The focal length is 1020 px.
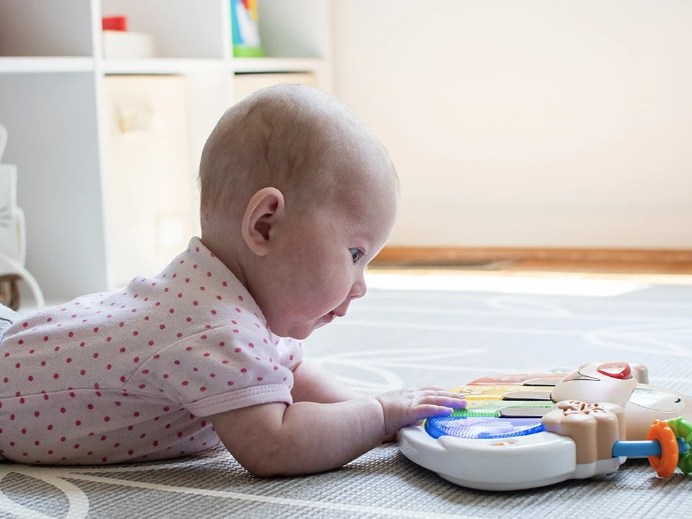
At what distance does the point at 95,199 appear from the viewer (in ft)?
5.14

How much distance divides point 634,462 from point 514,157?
1360 mm

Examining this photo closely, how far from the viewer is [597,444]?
71 cm

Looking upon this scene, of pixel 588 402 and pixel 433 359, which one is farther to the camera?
pixel 433 359

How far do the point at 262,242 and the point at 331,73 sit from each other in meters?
1.46

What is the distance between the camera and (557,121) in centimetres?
202

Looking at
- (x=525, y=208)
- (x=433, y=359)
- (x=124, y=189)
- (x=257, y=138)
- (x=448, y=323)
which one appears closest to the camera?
(x=257, y=138)

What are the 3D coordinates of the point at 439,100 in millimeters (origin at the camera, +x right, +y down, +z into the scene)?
(195, -332, 2118)

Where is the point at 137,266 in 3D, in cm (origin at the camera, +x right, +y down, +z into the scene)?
(-37, 1, 179)

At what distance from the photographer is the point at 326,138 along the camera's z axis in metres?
0.77

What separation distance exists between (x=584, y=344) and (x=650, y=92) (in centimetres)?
87

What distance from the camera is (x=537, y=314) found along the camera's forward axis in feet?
4.70

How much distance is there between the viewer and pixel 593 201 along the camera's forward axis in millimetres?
2019

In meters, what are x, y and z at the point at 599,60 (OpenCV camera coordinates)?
(0.49, -0.38, 1.96)

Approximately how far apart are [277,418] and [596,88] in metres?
1.43

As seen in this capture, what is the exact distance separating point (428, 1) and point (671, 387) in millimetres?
1282

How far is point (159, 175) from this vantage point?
1.82 meters

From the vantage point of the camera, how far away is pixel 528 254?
6.76 ft

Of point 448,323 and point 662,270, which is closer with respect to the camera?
point 448,323

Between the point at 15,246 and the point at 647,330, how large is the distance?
3.05 ft

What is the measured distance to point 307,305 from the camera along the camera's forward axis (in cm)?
79

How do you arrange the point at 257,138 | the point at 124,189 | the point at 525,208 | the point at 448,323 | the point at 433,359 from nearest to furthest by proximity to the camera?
the point at 257,138
the point at 433,359
the point at 448,323
the point at 124,189
the point at 525,208

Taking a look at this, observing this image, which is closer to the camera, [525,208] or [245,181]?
[245,181]
